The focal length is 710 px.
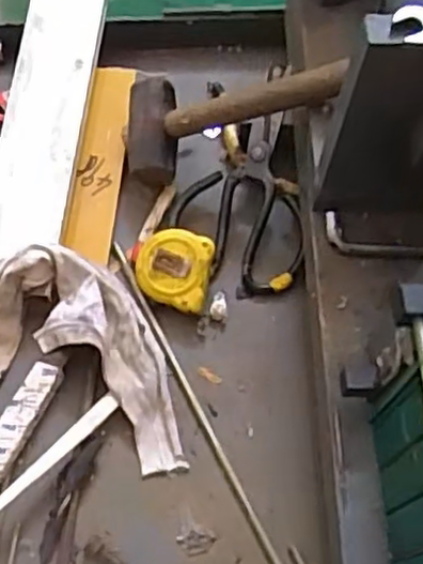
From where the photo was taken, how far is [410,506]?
0.451 metres

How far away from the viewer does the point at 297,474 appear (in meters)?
0.590

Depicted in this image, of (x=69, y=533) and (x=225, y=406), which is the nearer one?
(x=69, y=533)

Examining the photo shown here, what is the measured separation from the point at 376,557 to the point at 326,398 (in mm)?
116

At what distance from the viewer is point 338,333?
56.9 centimetres

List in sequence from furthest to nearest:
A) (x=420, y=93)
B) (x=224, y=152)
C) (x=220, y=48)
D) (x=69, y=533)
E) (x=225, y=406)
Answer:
(x=220, y=48) > (x=224, y=152) > (x=225, y=406) > (x=69, y=533) > (x=420, y=93)

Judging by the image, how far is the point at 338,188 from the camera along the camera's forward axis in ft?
1.906

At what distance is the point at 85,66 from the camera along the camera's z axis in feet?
2.358

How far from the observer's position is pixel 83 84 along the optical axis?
0.713 m

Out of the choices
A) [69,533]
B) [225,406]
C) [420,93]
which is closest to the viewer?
[420,93]

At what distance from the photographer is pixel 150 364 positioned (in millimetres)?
611

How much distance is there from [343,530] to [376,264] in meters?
0.213

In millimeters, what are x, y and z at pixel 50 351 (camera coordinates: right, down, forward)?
(-141, 61, 610)

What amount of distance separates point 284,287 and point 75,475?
25.4 cm

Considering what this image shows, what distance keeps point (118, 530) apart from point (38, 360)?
0.523 ft

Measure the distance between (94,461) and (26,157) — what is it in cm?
30.0

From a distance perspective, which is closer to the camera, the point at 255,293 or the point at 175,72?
the point at 255,293

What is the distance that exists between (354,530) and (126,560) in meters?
0.181

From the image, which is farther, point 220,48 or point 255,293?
point 220,48

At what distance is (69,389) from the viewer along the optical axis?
24.18 inches

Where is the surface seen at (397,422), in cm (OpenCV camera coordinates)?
(11.8, 9.0, 46.7)

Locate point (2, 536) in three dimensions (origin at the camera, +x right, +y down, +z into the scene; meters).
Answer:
(-0.169, 0.206, 0.552)

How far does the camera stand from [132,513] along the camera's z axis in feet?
1.892
